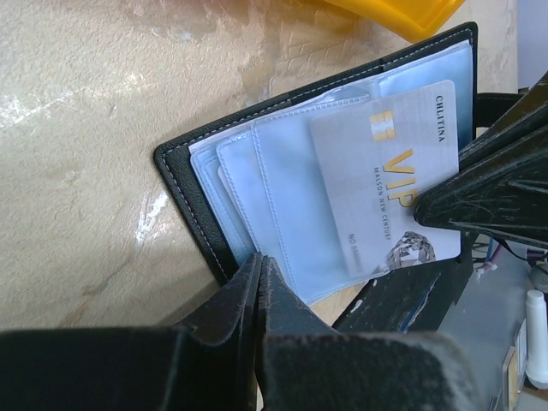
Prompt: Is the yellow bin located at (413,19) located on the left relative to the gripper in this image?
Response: no

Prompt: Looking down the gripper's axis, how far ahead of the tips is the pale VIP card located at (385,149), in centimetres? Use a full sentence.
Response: Ignoring sideways offset, the pale VIP card located at (385,149) is ahead of the fingertips along the approach axis by 2.2 cm.

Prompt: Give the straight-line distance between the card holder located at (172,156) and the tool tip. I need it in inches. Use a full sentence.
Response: The distance separating the card holder located at (172,156) from the fingertips is 2.4 in.

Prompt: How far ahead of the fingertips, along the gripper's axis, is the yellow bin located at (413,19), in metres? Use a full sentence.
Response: Measured along the approach axis, the fingertips are short of the yellow bin located at (413,19) by 0.118 m.

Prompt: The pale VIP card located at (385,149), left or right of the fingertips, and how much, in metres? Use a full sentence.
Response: Measured left/right from the fingertips, the pale VIP card located at (385,149) sits 0.050 m to the right.

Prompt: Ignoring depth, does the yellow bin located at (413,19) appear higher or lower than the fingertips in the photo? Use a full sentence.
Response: The yellow bin located at (413,19) is higher in the photo.

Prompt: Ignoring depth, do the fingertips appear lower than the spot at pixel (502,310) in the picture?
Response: No.

